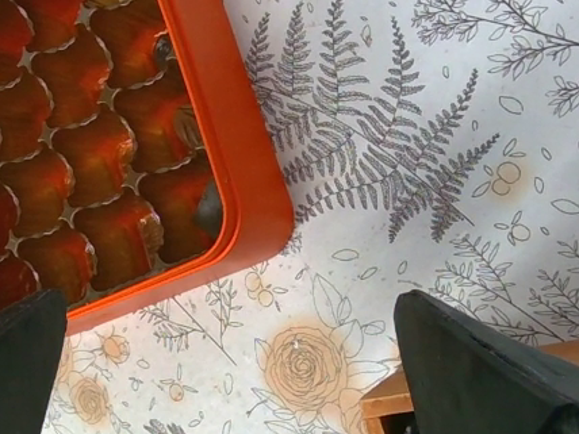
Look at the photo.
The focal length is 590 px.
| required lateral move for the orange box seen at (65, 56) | Left. |
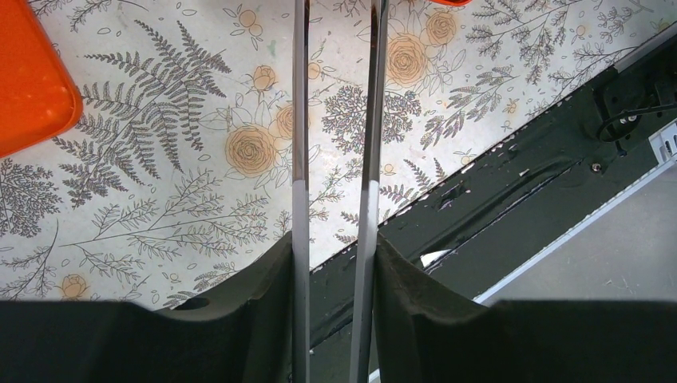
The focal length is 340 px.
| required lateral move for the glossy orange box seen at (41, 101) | Left. |
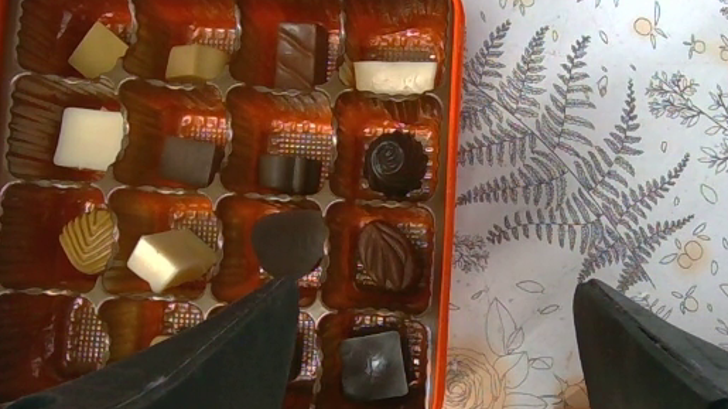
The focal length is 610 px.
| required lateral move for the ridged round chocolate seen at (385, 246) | Left. |
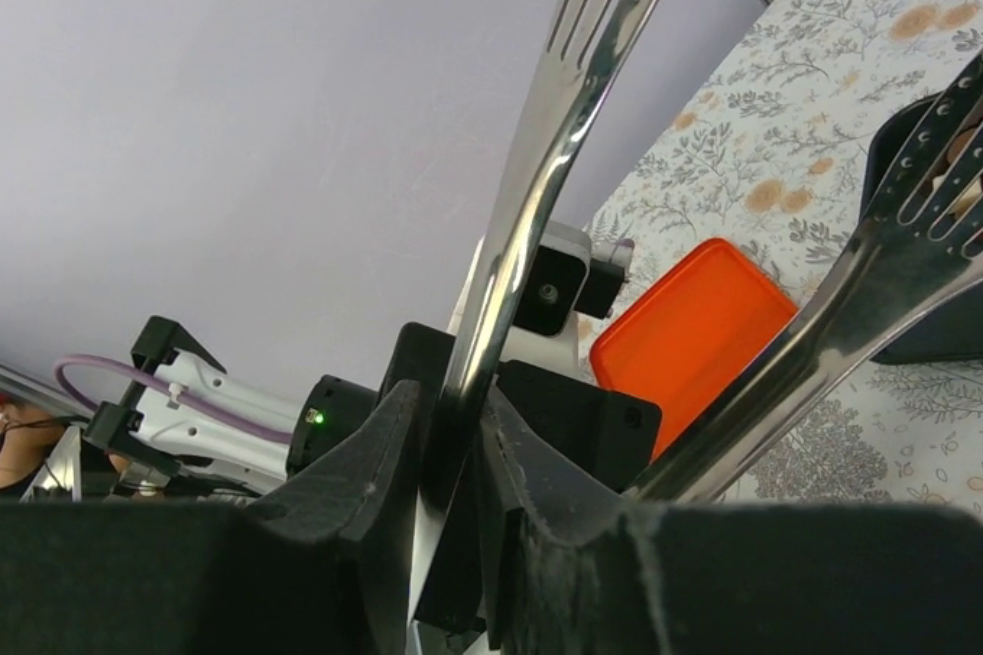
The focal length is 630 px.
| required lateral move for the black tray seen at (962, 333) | Right. |
